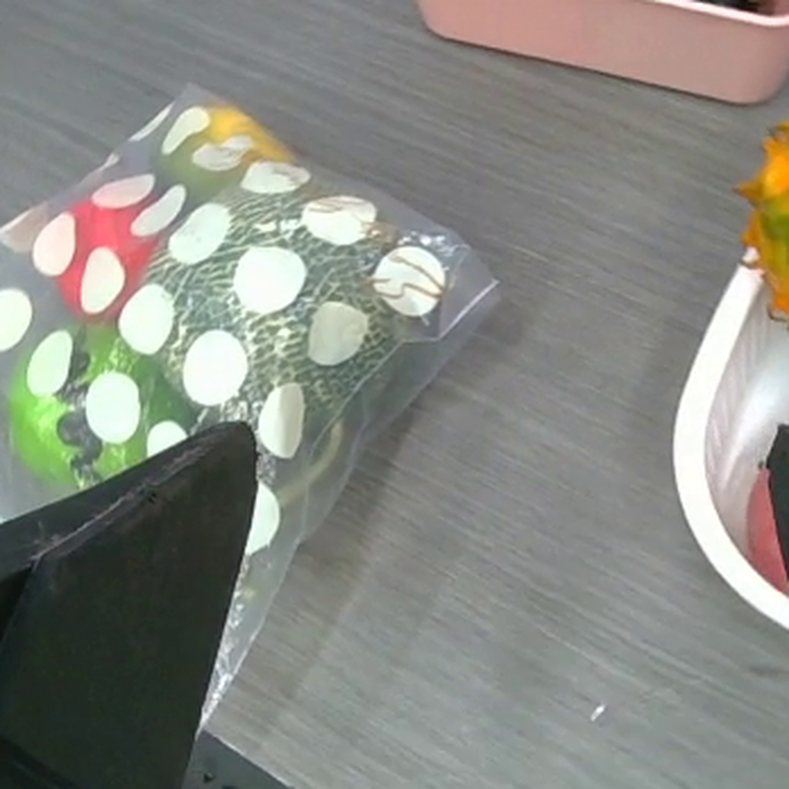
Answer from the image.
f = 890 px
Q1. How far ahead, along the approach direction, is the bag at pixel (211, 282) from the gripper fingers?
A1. 6.3 inches

